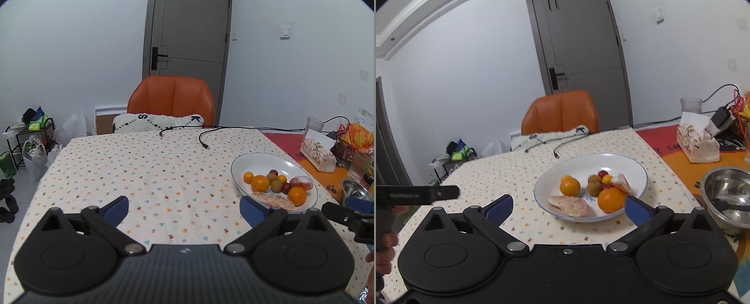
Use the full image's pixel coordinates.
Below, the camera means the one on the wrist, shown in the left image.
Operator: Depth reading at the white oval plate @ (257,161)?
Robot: 16.1 inches, roughly.
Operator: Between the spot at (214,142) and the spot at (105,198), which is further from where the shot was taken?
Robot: Looks like the spot at (214,142).
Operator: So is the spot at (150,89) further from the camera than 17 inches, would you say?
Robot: Yes
